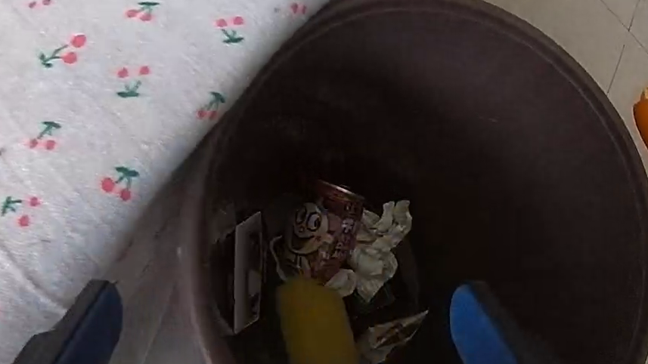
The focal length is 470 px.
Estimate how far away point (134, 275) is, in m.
0.17
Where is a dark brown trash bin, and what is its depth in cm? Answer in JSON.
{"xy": [568, 110], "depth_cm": 24.3}
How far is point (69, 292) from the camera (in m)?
0.13
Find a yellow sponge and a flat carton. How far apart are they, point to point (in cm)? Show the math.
Yellow sponge: at (318, 343), depth ≈ 35.8 cm
Flat carton: at (245, 282), depth ≈ 37.2 cm
Gap in the image plane ≈ 7.8 cm
Depth gap = 37.2 − 35.8 = 1.4 cm
Straight-line distance = √(gap in the image plane² + depth gap²) = √(7.8² + 1.4²) = 7.9 cm
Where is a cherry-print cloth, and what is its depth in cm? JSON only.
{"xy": [1, 28], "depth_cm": 14.7}
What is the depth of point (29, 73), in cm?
14.1
